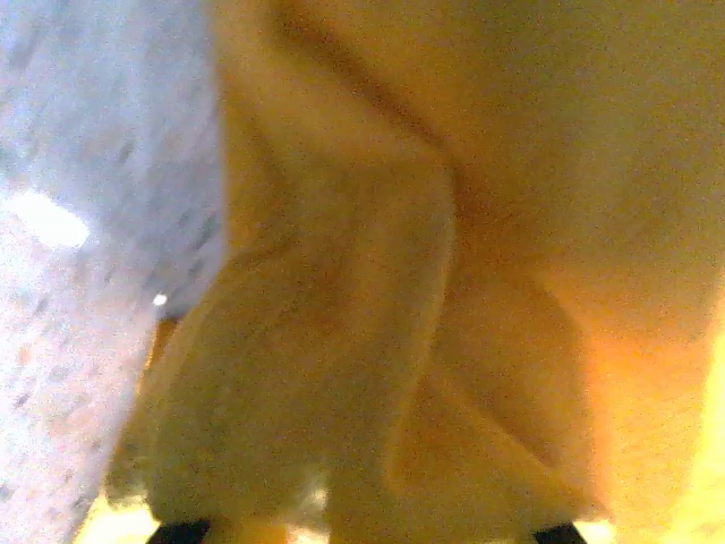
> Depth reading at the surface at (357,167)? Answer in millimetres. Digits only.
71
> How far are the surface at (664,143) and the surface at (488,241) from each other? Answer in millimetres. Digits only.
34
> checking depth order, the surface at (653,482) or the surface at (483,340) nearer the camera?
surface at (483,340)
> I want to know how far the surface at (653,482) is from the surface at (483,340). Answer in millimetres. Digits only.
78
